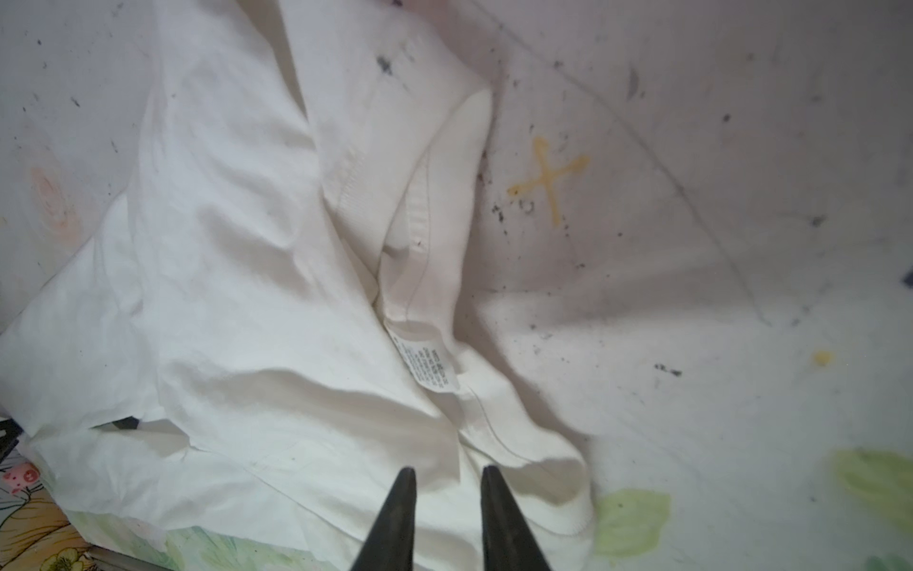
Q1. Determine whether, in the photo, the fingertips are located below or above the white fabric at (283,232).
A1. below

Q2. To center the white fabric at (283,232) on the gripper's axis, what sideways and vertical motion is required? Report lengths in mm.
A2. left by 62 and up by 54

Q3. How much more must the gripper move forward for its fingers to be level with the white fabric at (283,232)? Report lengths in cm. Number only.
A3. 6.1

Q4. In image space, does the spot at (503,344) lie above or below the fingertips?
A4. above

